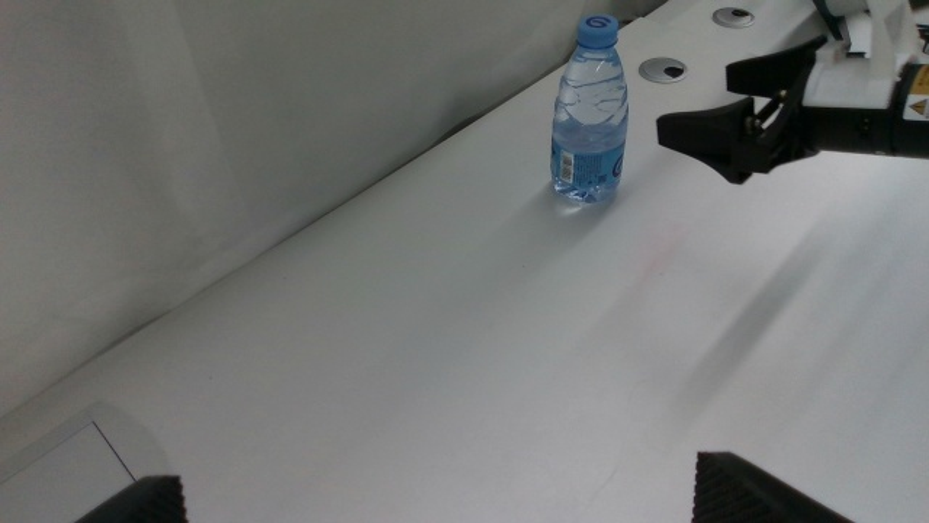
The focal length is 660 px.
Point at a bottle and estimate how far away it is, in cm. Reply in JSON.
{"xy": [588, 109], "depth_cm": 52.5}
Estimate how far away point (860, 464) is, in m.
0.412
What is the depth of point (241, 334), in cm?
53.0
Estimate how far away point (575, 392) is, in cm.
46.5
